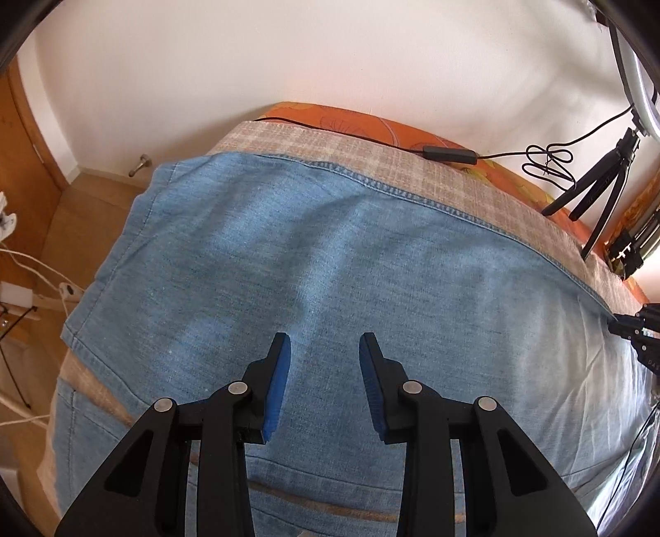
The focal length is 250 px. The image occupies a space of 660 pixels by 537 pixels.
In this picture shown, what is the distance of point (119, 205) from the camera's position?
2.076ft

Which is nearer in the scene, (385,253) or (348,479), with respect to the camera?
(348,479)

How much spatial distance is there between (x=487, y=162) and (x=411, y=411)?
1.206ft

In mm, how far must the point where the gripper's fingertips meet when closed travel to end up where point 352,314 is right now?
28

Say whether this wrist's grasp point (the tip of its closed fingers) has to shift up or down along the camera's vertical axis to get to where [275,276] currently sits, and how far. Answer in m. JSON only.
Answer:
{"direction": "up", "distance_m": 0.033}

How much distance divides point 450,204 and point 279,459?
0.244 metres

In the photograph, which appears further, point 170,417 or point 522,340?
point 522,340

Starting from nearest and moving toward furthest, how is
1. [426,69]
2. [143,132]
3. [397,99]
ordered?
[426,69] → [397,99] → [143,132]

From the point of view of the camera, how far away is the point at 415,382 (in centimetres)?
7.4

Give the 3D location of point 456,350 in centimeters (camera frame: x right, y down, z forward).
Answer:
(8.4, 5.0, 14.3)

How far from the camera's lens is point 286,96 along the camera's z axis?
0.328m

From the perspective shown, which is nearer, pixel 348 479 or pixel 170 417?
pixel 170 417

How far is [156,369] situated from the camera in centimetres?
12.1

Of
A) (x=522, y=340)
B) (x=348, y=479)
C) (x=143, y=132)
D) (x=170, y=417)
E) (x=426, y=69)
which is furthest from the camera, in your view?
(x=143, y=132)

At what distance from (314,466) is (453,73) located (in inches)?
16.21

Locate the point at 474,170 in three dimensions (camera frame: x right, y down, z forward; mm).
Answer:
(192, -134, 269)

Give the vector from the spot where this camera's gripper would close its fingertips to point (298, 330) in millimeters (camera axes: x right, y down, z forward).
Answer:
(-16, -2, 13)

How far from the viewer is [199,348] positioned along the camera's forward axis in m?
0.132

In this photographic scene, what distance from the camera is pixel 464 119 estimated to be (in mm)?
267

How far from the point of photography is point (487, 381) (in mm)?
133

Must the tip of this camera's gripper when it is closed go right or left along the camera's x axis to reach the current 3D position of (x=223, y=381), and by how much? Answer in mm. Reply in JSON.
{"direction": "left", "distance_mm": 57}

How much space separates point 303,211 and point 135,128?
0.663 m

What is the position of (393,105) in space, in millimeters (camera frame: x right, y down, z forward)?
(95, -238, 292)

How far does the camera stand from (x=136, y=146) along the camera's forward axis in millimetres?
517

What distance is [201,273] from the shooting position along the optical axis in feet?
0.514

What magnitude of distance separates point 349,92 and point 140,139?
597 mm

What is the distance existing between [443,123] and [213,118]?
16.29 inches
